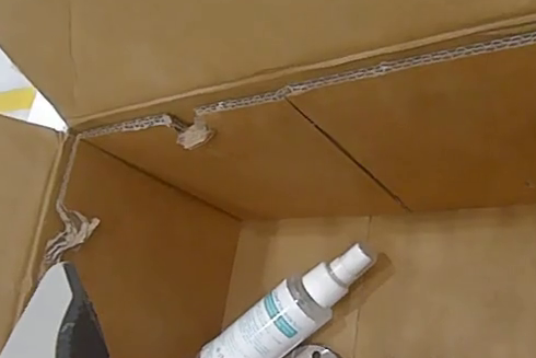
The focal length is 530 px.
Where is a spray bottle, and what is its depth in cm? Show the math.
Location: (293, 312)
Opposite edges: (269, 293), (306, 339)
Size in pixels = sqrt((306 - 269)^2 + (339 - 293)^2) = 59 px
Real size: about 3.8 cm
Distance from the camera = focal length * real size / size in pixels = 530 * 3.8 / 59 = 34.1 cm
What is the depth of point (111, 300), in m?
0.319
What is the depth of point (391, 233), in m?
0.343
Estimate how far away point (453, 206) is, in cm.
31.9
